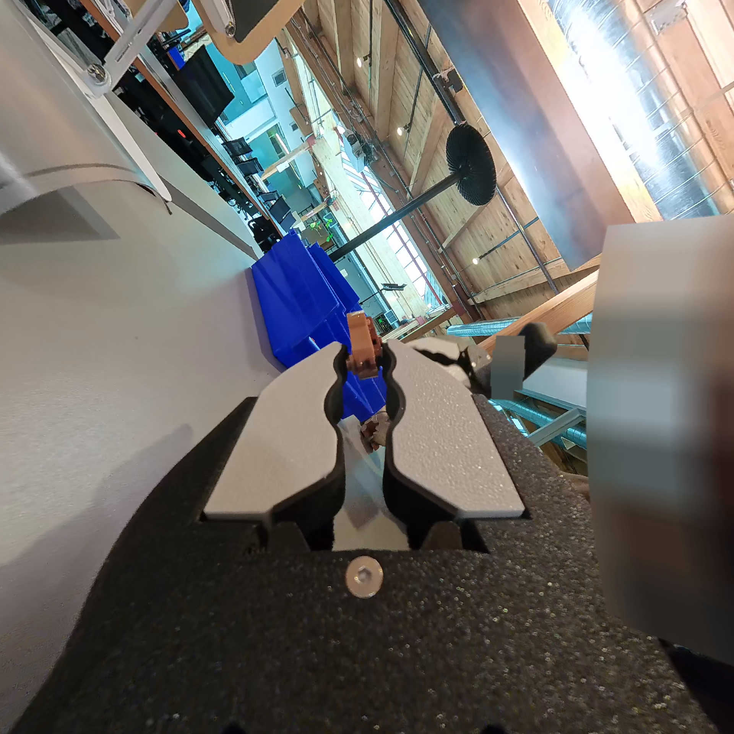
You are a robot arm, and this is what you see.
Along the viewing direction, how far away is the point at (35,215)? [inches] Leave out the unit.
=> 6.2
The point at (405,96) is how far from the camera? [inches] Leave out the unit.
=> 182.0
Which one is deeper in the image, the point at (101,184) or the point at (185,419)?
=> point at (101,184)
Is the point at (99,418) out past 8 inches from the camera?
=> nope
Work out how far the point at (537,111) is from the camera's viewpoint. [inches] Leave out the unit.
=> 79.9
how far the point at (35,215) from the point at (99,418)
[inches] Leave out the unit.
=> 4.7
